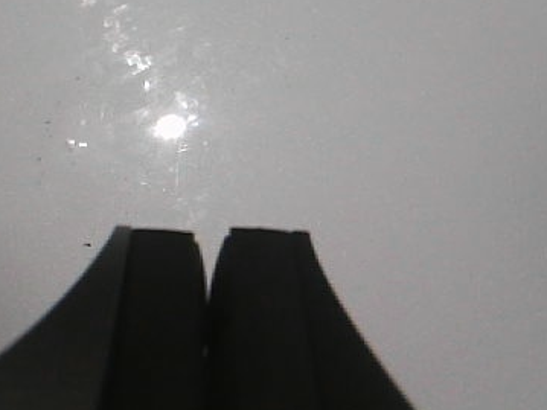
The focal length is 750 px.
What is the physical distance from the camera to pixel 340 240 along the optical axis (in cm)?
34.6

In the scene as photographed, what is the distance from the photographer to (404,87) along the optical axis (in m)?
0.382

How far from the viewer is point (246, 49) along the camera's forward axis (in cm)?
38.8

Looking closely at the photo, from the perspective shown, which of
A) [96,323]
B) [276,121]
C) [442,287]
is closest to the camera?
[96,323]

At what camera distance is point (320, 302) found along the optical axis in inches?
3.88

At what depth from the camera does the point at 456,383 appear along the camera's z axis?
323 millimetres

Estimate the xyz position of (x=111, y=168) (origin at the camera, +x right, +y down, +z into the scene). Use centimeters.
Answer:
(-7.8, -1.7, 35.6)

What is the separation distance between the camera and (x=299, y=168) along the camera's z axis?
1.181 ft

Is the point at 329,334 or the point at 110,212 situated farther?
the point at 110,212

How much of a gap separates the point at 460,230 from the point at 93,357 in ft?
0.946

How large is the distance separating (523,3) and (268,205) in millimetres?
183

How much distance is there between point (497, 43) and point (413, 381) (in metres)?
0.182

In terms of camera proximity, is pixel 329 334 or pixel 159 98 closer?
pixel 329 334

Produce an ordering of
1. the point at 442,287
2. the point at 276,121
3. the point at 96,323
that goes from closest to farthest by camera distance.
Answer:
the point at 96,323 → the point at 442,287 → the point at 276,121

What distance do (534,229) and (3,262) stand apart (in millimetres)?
239

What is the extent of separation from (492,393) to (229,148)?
0.154 m

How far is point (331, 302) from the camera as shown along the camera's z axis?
9.9 centimetres

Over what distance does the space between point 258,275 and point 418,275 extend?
24.7cm

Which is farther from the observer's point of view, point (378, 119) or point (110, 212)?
point (378, 119)

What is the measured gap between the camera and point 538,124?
37.5cm

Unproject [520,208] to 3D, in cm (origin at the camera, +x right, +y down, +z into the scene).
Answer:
(11.2, 0.0, 35.6)

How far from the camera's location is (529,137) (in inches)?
14.66

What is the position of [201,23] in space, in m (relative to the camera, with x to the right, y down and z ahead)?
(-0.038, -0.098, 0.394)
